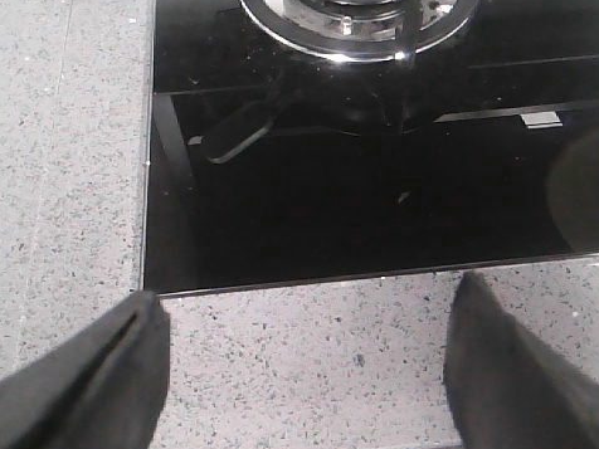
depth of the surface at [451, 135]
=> 0.372 meters
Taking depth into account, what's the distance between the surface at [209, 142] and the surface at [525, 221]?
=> 0.190 meters
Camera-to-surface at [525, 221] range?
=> 0.341 meters
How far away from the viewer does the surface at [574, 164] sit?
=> 0.358 meters
